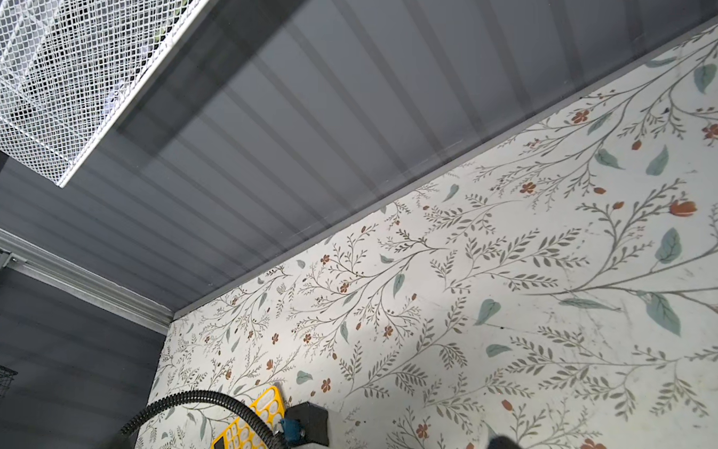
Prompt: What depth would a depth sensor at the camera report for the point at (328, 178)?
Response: Roughly 576 mm from the viewpoint.

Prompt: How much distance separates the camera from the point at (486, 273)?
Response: 413 mm from the camera.

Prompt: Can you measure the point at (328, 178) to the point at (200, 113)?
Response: About 207 mm, straight-line.

